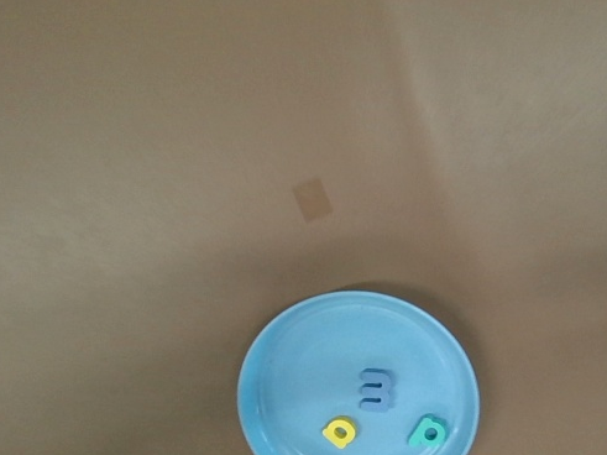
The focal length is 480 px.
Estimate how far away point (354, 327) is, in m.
0.392
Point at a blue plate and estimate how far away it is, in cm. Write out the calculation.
Pixel: (307, 360)
Endpoints: (239, 401), (477, 401)
Size in pixels = 477 − 239 = 238 px
Real size ≈ 19.6 cm
Depth = focal length × real size / size in pixels = 480 × 19.6 / 238 = 39.5 cm
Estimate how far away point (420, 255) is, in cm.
38.0
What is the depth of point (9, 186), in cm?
38.8
